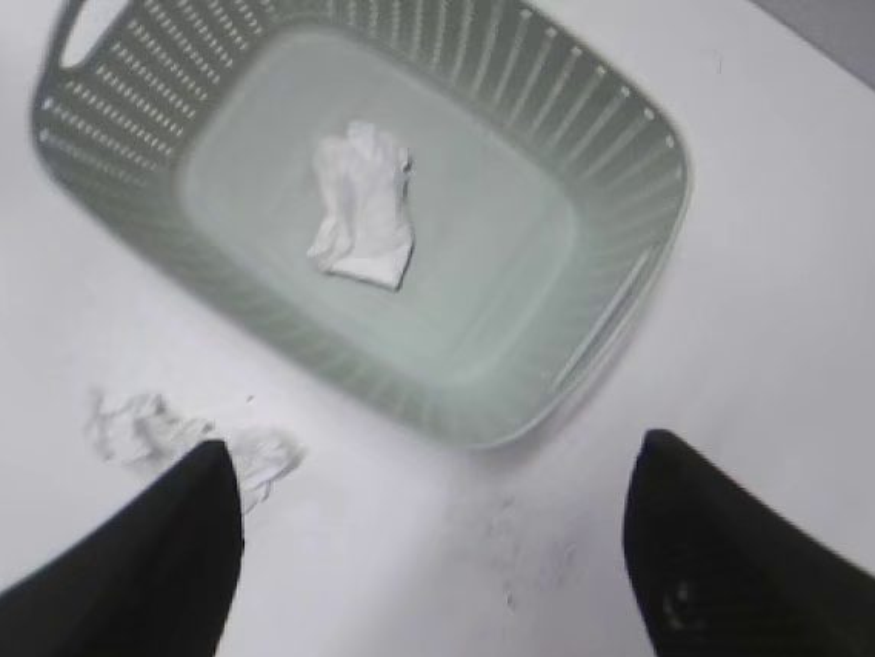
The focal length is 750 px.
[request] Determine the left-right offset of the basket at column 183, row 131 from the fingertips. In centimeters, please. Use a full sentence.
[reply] I need to move sideways to line up with the basket at column 183, row 131, and the move is 10.3 centimeters left.
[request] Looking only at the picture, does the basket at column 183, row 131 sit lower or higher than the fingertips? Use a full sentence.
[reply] In the picture, the basket at column 183, row 131 appears higher than the fingertips.
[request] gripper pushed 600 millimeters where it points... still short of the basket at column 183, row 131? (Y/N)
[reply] N
